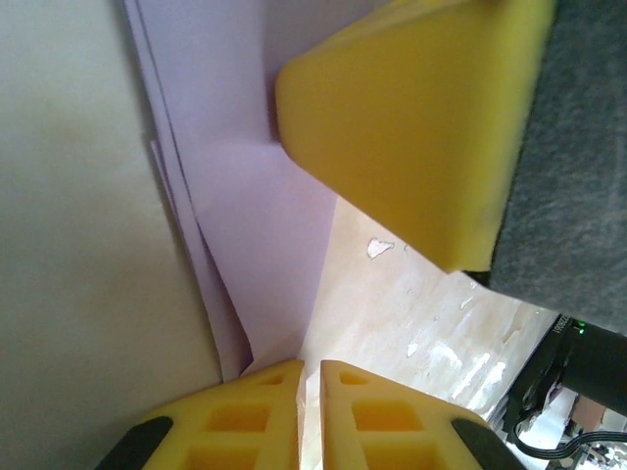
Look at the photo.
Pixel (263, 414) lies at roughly 7 centimeters from the camera.
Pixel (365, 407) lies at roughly 7 centimeters from the camera.
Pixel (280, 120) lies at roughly 6 centimeters from the camera.
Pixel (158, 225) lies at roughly 6 centimeters from the camera.
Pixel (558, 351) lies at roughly 33 centimeters from the camera.
